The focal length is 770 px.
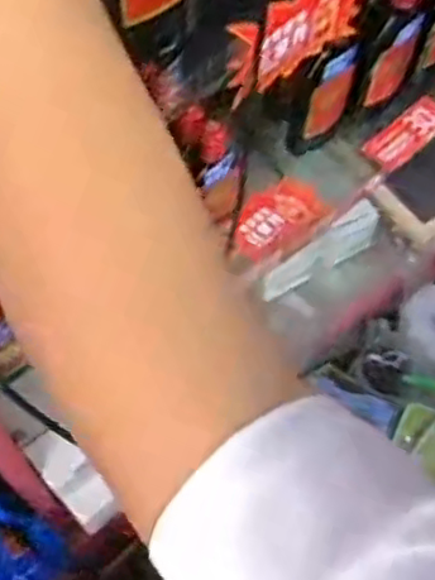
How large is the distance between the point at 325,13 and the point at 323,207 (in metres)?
0.371

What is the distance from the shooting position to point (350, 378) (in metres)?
1.378

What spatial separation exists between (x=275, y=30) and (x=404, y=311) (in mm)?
945

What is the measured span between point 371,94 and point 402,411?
0.538 meters

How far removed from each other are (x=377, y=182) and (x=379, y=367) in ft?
1.685

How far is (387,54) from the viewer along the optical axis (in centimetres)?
90.8

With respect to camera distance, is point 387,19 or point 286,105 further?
point 286,105

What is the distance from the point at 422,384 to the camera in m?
1.402

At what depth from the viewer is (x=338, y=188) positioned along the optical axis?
99.6 cm

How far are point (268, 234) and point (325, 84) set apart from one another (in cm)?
17.4

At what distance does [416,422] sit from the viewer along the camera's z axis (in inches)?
48.10

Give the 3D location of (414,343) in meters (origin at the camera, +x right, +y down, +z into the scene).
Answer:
(0.359, 0.099, 1.422)

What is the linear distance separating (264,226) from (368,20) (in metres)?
0.246

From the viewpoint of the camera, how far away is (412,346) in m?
1.419

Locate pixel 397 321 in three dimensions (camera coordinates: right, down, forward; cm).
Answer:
(32.9, 6.0, 142.4)

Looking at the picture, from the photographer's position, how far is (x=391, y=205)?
3.241 feet

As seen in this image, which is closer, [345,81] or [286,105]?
[345,81]

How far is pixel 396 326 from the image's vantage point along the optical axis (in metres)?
1.423

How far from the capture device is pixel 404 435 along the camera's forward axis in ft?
3.990

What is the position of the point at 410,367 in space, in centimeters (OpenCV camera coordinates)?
(34.9, 14.1, 140.6)
